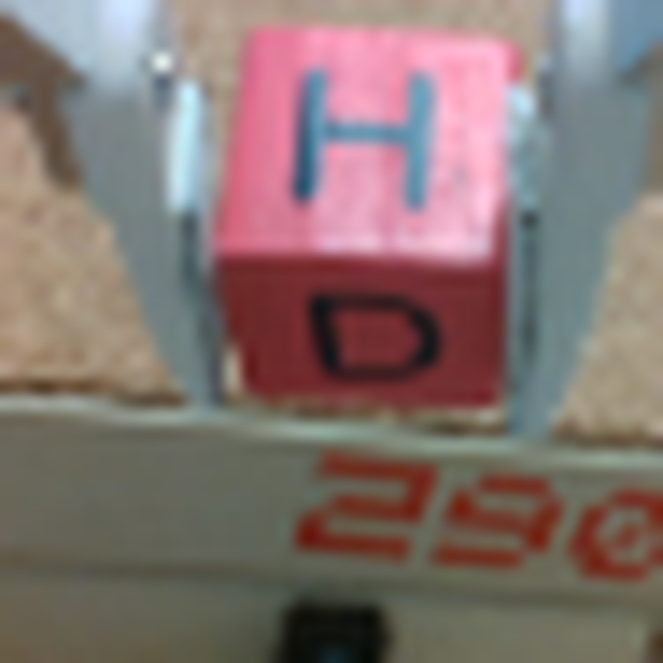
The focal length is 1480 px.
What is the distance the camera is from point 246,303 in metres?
0.192

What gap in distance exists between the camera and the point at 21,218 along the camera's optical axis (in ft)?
1.015

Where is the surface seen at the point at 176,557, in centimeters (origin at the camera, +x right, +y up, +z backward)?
(-3.0, -4.4, -29.1)

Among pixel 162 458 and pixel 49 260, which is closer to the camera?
pixel 162 458

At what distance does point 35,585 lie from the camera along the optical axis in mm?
291

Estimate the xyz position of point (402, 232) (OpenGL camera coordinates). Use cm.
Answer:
(0.9, 1.2, -18.5)

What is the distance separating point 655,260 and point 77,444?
15.2 centimetres

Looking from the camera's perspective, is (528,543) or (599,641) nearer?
(528,543)

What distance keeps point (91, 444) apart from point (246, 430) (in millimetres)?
28

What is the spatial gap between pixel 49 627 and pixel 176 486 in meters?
0.044

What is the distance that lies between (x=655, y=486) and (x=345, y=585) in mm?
65

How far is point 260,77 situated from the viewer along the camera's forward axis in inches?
7.78

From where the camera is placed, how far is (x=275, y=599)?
30.0 centimetres

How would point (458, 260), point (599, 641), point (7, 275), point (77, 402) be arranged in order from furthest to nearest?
point (599, 641), point (7, 275), point (77, 402), point (458, 260)

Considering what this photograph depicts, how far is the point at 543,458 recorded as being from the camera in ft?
0.937

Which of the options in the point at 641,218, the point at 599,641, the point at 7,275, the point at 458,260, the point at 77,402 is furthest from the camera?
the point at 641,218

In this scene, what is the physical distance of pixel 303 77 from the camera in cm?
19.7

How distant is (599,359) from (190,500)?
0.091 m

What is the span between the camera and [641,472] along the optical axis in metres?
0.290

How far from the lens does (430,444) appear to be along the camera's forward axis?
28.1cm

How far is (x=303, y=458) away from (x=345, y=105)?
9.9 centimetres

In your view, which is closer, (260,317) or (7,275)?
(260,317)

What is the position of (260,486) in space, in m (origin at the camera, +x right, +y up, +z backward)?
(-0.013, -0.030, -0.282)
